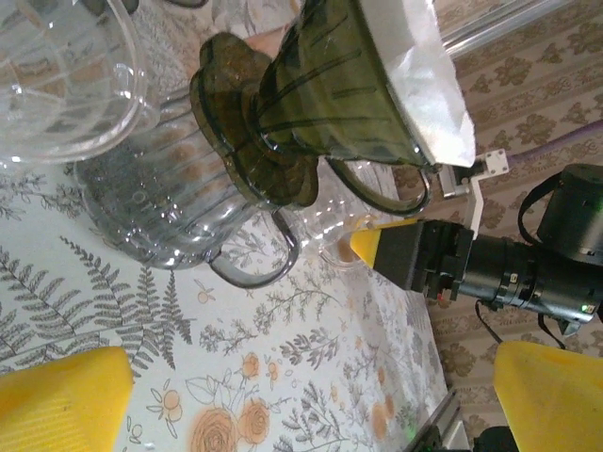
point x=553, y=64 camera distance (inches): 29
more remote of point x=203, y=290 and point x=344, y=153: point x=203, y=290
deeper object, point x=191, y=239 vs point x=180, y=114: point x=191, y=239
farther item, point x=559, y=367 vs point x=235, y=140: point x=235, y=140
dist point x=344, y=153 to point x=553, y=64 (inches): 32
